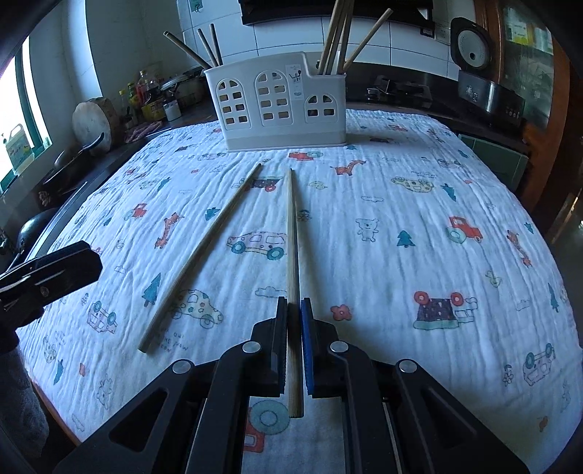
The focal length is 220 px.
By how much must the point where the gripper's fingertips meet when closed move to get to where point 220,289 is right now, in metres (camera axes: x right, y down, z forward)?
(-0.052, -0.007, 0.028)

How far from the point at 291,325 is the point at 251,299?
4.2 cm

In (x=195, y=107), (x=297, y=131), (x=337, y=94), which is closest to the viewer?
(x=337, y=94)

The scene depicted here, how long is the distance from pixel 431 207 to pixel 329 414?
0.200 meters

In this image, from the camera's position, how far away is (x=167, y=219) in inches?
8.92

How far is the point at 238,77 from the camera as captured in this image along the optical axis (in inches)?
9.11

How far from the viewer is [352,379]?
0.062 metres

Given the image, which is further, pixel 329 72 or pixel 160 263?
pixel 329 72

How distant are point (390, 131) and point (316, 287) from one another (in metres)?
0.344

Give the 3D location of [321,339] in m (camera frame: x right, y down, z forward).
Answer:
(0.013, 0.039, 0.090)

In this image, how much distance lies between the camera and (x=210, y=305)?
14.9 cm

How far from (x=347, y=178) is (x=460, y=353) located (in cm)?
19.9

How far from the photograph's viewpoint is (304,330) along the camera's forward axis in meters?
0.097

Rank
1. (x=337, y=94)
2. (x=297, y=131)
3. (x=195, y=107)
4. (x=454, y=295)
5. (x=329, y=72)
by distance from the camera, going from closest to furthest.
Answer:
(x=454, y=295)
(x=329, y=72)
(x=337, y=94)
(x=297, y=131)
(x=195, y=107)

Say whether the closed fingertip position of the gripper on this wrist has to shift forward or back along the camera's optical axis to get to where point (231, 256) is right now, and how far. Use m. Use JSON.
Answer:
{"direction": "forward", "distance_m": 0.047}

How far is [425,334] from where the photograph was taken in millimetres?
115

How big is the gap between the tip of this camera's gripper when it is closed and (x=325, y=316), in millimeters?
22

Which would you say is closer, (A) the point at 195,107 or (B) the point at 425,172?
(B) the point at 425,172

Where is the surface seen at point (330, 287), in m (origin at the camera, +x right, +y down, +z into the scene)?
(0.027, 0.026, 0.149)

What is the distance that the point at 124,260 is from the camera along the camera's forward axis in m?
0.193

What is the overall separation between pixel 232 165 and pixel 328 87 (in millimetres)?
168

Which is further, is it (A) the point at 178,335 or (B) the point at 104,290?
(B) the point at 104,290

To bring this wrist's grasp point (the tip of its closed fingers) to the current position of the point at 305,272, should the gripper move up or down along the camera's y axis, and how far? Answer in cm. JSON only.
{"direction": "up", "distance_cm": 2.0}

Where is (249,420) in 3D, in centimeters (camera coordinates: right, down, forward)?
(-2.2, 9.5, 9.5)

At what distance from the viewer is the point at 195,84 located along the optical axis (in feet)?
2.654

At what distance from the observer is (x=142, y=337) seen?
129 millimetres

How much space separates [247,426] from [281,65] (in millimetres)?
349
